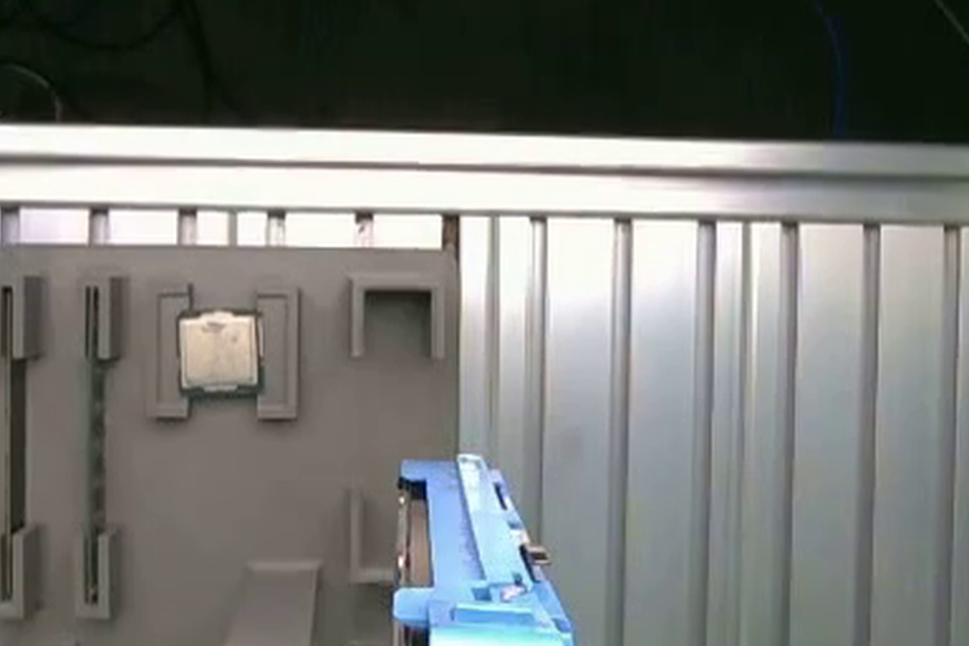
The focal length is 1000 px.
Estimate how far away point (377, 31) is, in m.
1.294
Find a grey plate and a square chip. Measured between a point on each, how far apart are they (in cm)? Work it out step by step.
Grey plate: at (117, 548), depth ≈ 43.7 cm
Square chip: at (215, 352), depth ≈ 43.4 cm
Difference in the image plane ≈ 9.7 cm
Depth difference = 43.7 - 43.4 = 0.3 cm
Total distance = sqrt(difference in the image plane^2 + depth difference^2) = sqrt(9.7^2 + 0.3^2) = 9.7 cm
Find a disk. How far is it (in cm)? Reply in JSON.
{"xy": [483, 579], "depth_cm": 15.3}
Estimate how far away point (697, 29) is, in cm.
131.7
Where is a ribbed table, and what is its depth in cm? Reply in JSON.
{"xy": [874, 500], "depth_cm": 47.4}
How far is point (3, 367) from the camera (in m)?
0.428
